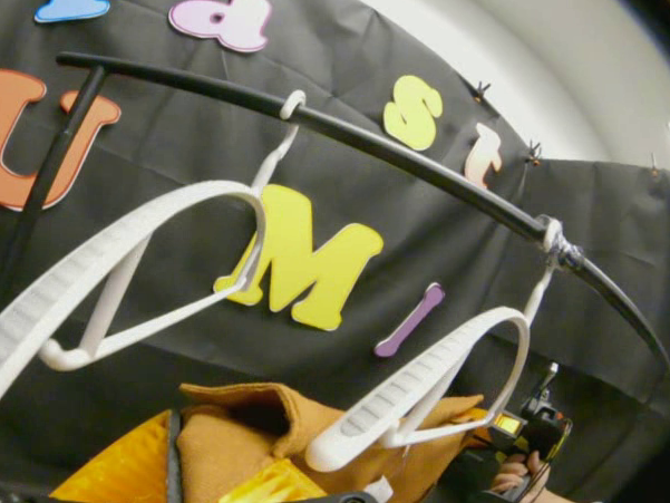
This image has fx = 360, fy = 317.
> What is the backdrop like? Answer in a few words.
Black sheet with colourful letters
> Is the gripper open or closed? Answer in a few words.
Can't tell from this view
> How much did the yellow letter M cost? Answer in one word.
Unknown
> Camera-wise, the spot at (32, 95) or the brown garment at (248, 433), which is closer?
The brown garment at (248, 433).
